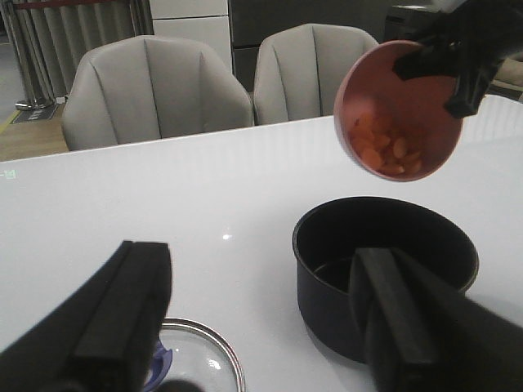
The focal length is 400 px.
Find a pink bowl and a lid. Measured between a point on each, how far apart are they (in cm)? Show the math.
Pink bowl: at (405, 110), depth ≈ 42.9 cm
Lid: at (191, 354), depth ≈ 38.8 cm
Gap across the image ≈ 32.8 cm
Depth gap = 42.9 − 38.8 = 4.1 cm
Total distance = √(gap across the image² + depth gap²) = √(32.8² + 4.1²) = 33.1 cm
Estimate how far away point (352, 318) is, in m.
0.34
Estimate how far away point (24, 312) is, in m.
0.45
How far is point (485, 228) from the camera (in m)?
0.55
